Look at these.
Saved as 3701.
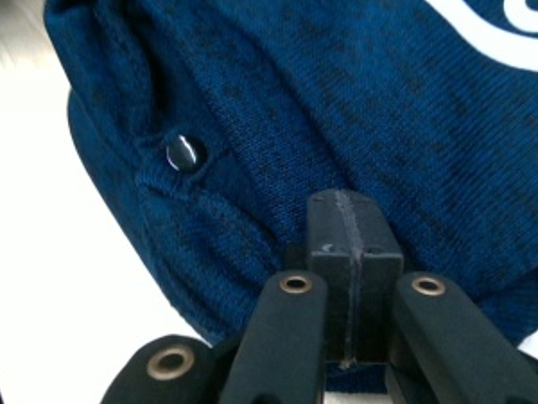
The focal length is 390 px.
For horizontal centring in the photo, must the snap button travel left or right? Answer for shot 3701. right
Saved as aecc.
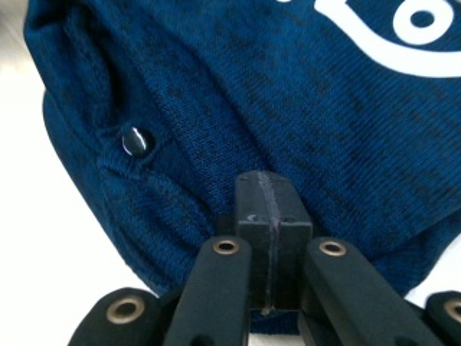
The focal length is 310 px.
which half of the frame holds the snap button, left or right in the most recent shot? left
